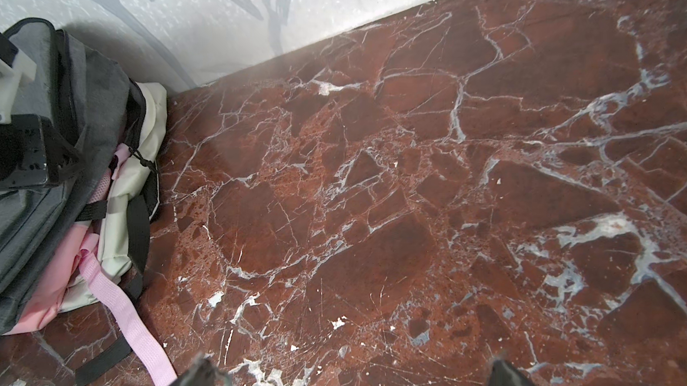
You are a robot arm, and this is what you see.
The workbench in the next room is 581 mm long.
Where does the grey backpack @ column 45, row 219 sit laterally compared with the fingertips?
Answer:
The side-to-side move that centers the gripper on the grey backpack @ column 45, row 219 is 14.5 inches to the left.
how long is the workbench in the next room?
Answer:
581 mm
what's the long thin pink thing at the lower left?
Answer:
It's a fabric strap hanging from the bags and lying on the floor.
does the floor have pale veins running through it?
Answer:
Yes, it does.
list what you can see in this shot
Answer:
A grey backpack, pink and cream fabric bags or bag parts, pink and black straps, a black device at the left edge, a reddish-brown marbled floor, a pale wall-like surface, and dark tips at the bottom edge.
